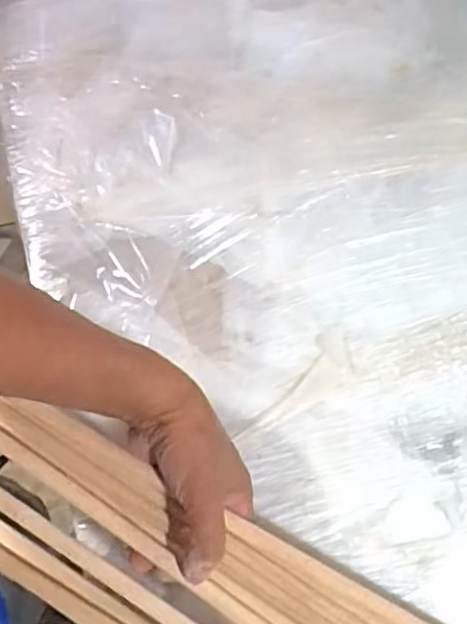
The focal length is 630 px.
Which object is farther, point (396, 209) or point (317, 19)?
point (317, 19)

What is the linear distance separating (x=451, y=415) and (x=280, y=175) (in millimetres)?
269

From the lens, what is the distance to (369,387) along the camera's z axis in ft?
1.869

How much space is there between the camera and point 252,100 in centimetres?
65.0

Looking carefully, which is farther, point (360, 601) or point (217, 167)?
point (217, 167)

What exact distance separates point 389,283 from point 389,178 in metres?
0.108

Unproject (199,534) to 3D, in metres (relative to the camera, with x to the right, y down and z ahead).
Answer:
(-0.023, 0.147, 0.434)

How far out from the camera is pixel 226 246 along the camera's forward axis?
0.602m

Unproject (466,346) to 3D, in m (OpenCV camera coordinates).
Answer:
(0.204, 0.029, 0.574)

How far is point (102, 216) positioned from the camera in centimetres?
61.0

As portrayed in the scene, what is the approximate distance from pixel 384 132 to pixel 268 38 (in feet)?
0.548

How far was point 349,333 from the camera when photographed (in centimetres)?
58.1

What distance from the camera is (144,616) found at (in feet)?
1.472

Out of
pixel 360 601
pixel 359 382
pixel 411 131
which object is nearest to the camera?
pixel 360 601

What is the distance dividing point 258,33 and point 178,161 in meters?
0.180

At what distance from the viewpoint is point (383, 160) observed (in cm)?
62.4

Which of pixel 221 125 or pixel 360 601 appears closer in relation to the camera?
pixel 360 601

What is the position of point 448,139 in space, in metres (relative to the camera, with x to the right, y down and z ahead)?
(0.214, -0.173, 0.630)

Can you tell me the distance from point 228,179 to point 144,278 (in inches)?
5.12

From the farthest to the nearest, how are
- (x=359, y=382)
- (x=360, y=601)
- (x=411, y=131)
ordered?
(x=411, y=131) > (x=359, y=382) > (x=360, y=601)

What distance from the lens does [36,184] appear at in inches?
24.53

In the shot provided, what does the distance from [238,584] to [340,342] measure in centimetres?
22.0

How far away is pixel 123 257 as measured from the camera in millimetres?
599
